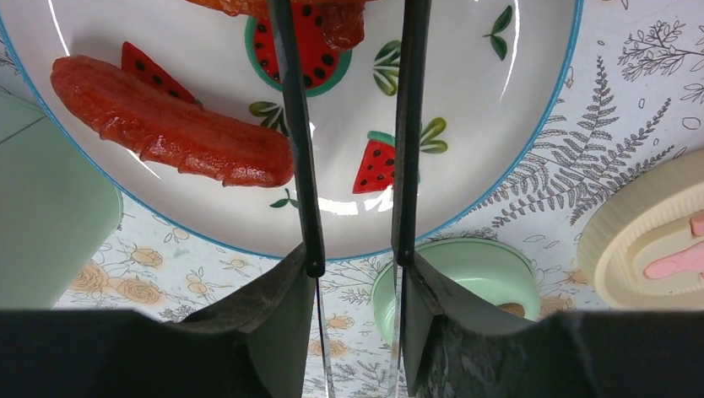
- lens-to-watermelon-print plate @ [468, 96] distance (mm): 154
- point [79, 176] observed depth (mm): 176
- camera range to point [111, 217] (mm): 202
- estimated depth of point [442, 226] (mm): 181
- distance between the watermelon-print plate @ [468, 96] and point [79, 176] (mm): 184
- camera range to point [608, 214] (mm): 196
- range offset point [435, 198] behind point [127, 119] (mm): 46
